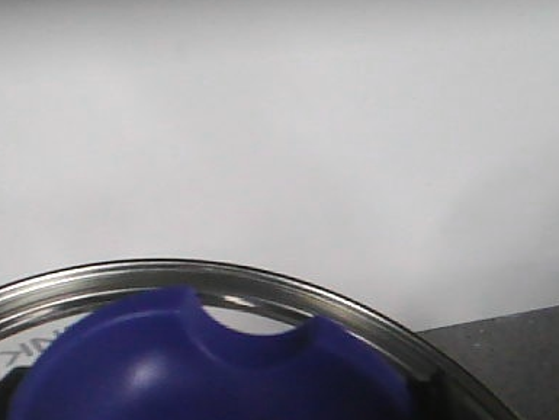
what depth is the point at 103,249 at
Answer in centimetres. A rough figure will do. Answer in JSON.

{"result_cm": 39}

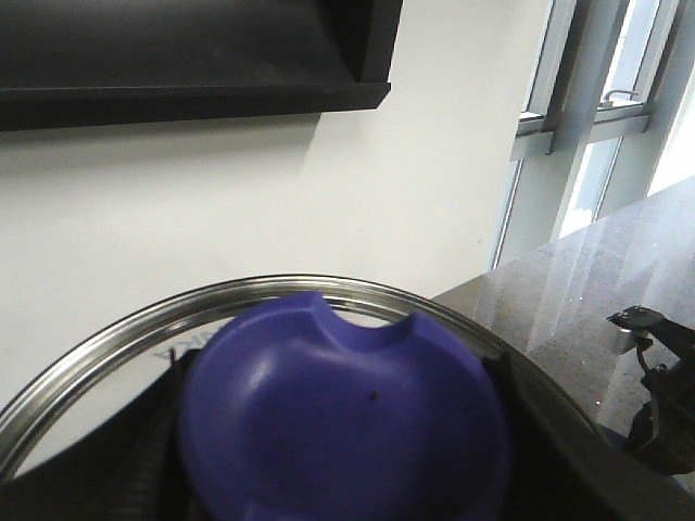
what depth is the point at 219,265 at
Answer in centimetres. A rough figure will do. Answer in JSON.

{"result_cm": 48}

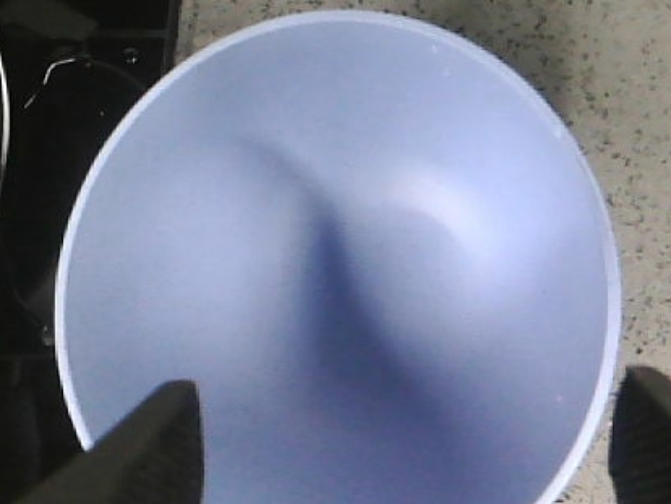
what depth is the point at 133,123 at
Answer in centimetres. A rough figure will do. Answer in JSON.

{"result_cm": 22}

